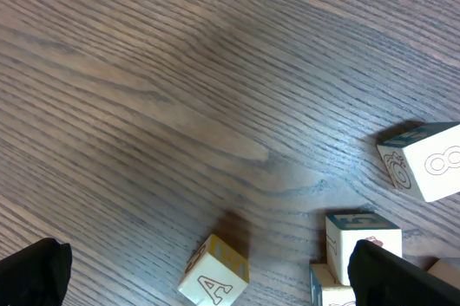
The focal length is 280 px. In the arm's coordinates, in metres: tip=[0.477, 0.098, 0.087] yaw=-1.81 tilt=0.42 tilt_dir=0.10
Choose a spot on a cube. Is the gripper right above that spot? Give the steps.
Cube: at (428, 157)
Where the gripper would land: (217, 199)
Offset right in the picture ~ 0.105 m
Offset up in the picture ~ 0.032 m
Picture right, in the arm's axes = (cos(yaw), sin(yaw)) = (cos(-1.81), sin(-1.81)) = (-0.237, -0.972)
Picture up, in the arm's axes = (-sin(yaw), cos(yaw)) = (0.972, -0.237)
Move = offset right * picture right + offset up * picture up = 0.105 * (-0.237, -0.972) + 0.032 * (0.972, -0.237) = (0.006, -0.110) m
New position = tip + move = (0.477, 0.098) + (0.006, -0.110) = (0.483, -0.012) m
Length of the move = sqrt(0.006**2 + (-0.110)**2) = 0.110 m
Lined up (within 0.02 m)? 0.110 >= 0.02, so no
